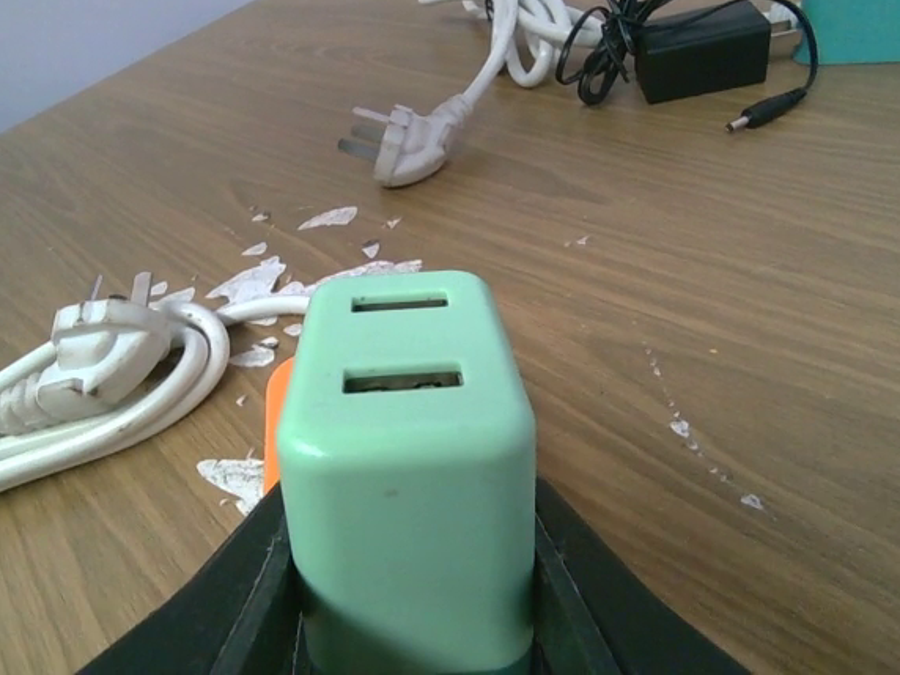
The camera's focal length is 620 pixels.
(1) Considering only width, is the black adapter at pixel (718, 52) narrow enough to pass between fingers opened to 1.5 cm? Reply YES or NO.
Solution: NO
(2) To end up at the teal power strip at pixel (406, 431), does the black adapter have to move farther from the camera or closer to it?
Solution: closer
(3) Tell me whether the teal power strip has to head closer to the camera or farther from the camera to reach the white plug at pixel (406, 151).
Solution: farther
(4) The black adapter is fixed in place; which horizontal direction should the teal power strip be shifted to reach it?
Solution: right
